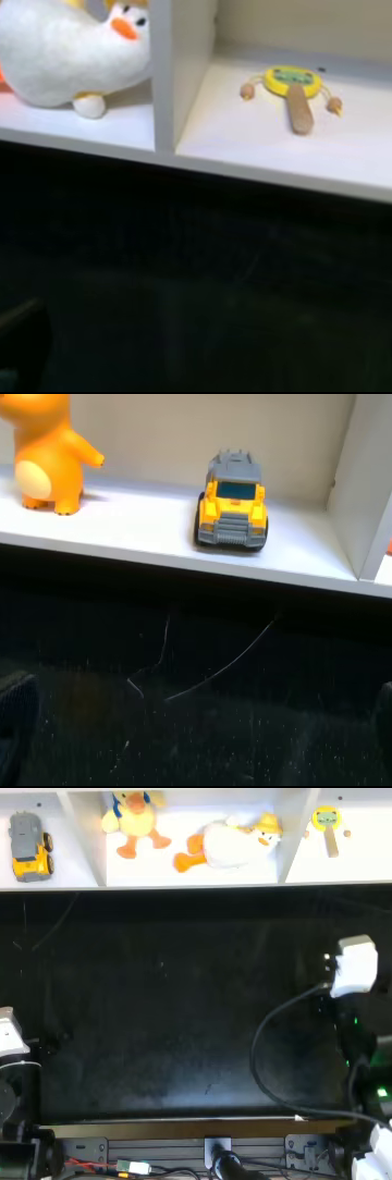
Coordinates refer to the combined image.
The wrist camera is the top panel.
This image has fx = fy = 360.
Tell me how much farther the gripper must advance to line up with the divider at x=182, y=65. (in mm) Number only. 169
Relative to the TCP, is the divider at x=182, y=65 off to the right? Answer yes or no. No.
